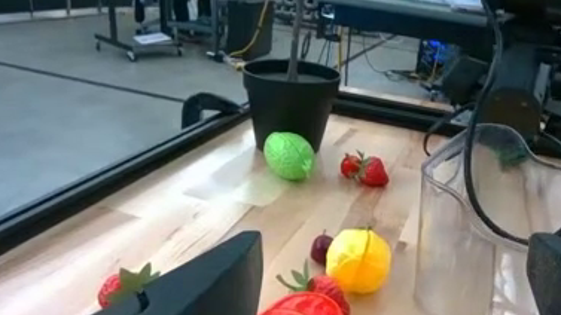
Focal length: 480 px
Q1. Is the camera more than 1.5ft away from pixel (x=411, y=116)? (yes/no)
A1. Yes.

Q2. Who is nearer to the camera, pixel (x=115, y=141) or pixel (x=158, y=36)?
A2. It looks like pixel (x=115, y=141) is nearer.

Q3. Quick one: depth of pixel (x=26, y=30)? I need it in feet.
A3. The camera is 15.5ft from pixel (x=26, y=30).

